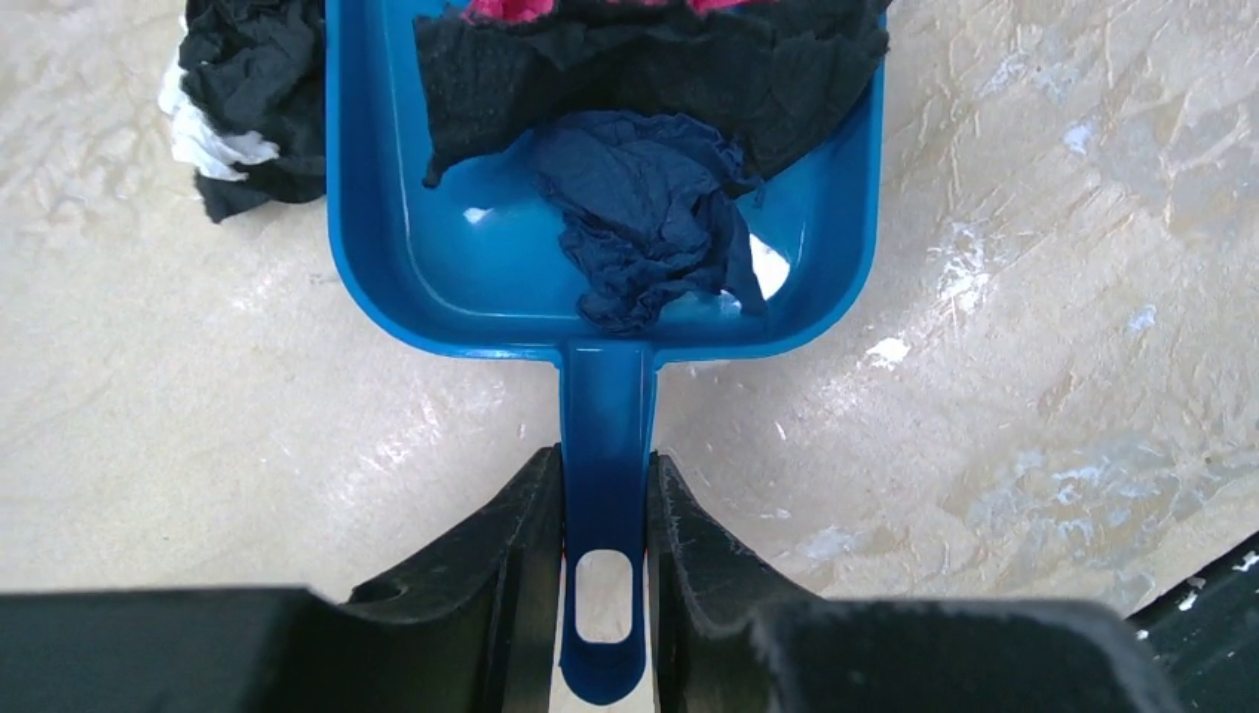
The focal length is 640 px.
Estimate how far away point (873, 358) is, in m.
0.18
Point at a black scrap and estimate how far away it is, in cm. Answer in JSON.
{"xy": [652, 73], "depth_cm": 12.2}
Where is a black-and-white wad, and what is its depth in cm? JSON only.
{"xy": [245, 103], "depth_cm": 15.3}
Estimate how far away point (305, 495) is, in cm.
19.6
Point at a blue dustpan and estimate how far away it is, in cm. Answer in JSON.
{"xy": [446, 254], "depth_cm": 15.0}
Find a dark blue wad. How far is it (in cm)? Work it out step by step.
Location: (646, 208)
Opposite edges: (629, 112), (660, 311)
Apparent size = √((660 − 629)² + (311 − 112)²) = 201 px
Actual size ≈ 4.3 cm
Distance = focal length × actual size / apparent size = 640 × 4.3 / 201 = 13.7 cm
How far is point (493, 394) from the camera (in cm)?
18.9
